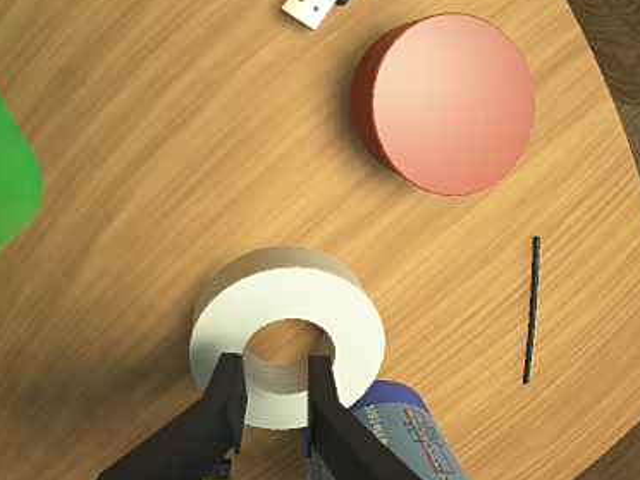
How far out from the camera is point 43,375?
147 mm

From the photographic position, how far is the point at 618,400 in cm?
22.6

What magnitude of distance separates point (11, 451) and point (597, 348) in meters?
0.314

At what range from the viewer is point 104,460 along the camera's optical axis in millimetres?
167

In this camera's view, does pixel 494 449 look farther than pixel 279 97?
Yes

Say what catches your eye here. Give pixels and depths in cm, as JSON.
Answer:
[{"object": "bottle", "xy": [430, 460], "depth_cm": 13.4}, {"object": "cylinder", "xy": [444, 104], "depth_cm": 11.6}]

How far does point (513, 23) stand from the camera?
0.435 ft

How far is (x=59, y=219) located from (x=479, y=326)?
6.70 inches

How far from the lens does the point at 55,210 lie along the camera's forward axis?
0.417 ft

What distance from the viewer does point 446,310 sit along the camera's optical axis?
0.169 m

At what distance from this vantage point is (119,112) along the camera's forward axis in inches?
4.78

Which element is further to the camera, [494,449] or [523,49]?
[494,449]

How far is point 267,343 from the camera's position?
15.9 centimetres

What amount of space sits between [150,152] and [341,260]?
75 millimetres

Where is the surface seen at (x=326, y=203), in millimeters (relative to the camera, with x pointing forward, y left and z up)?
(144, -2, 12)

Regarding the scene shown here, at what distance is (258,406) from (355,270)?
0.060m

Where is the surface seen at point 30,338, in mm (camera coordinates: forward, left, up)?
(140, 114, -37)
